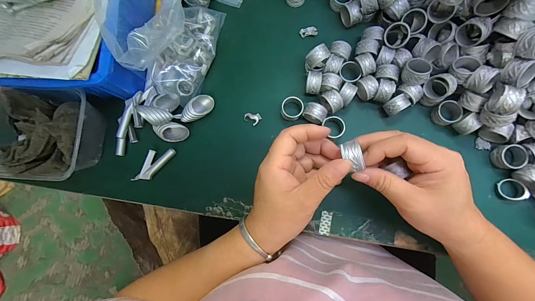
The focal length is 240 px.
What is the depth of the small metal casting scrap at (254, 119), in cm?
31.2
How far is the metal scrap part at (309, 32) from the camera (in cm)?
32.2
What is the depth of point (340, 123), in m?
0.289
